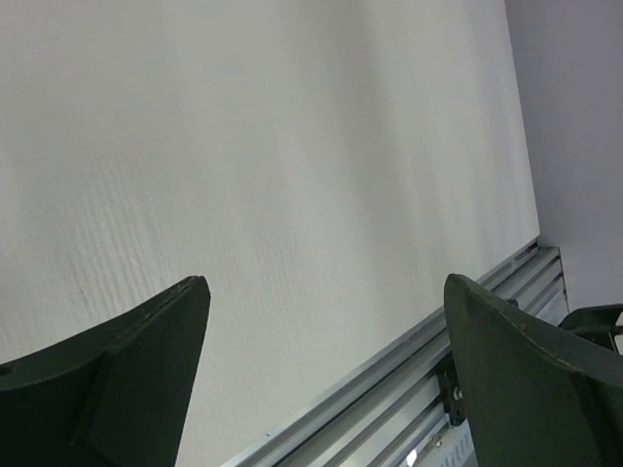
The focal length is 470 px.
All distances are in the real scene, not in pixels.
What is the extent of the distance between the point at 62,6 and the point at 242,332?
0.685ft

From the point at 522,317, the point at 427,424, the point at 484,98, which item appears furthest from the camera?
the point at 484,98

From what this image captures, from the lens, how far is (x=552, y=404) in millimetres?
76

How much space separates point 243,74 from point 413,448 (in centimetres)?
35.6

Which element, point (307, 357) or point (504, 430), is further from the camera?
point (307, 357)

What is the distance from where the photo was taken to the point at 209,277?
0.942 feet

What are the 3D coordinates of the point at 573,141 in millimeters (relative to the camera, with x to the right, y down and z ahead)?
(393, -138, 680)

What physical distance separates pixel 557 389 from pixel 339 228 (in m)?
0.30

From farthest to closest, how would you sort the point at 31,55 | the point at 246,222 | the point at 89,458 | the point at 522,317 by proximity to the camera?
the point at 246,222 > the point at 31,55 > the point at 522,317 > the point at 89,458

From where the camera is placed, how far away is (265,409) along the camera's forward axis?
31.2 centimetres

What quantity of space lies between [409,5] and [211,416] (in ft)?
1.39

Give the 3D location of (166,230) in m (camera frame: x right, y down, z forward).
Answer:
(-0.083, -0.002, 0.268)

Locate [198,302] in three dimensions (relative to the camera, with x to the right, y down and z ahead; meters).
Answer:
(-0.034, 0.021, 0.139)

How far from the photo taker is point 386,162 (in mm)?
425

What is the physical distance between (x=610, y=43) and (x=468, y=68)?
9.34 inches

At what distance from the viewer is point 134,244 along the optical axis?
0.836 feet

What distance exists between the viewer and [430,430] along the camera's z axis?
44.6 centimetres

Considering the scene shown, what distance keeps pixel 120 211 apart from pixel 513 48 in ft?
2.19

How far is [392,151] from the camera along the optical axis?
17.01 inches

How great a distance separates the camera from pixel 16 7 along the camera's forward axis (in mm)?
219

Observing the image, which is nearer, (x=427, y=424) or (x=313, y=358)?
(x=313, y=358)

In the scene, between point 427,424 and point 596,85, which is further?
point 596,85

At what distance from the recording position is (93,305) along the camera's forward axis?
23.8 centimetres
